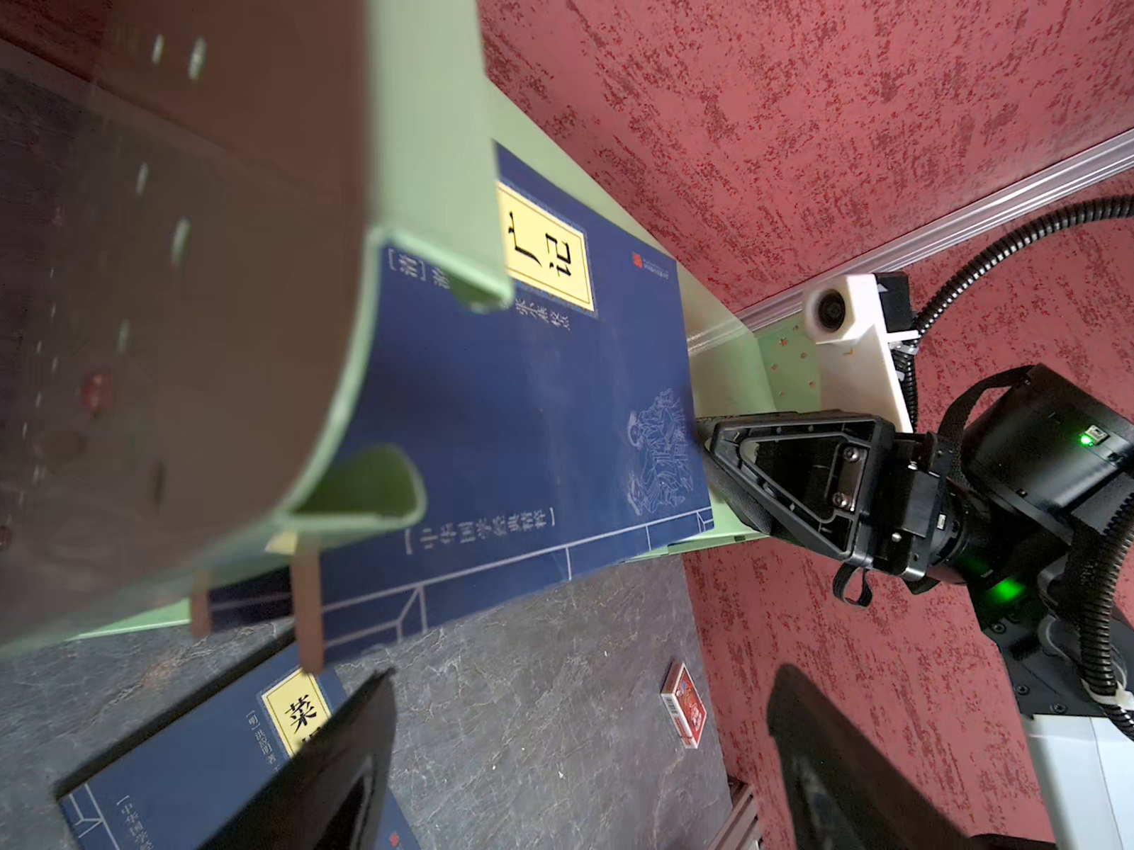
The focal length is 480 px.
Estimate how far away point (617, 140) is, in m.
0.47
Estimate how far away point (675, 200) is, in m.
0.56
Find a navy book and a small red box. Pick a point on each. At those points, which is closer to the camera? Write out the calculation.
Navy book: pixel (189, 768), depth ≈ 26.6 cm
Small red box: pixel (681, 698), depth ≈ 68.6 cm
Depths: 26.6 < 68.6
Answer: navy book
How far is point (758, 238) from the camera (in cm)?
66.8
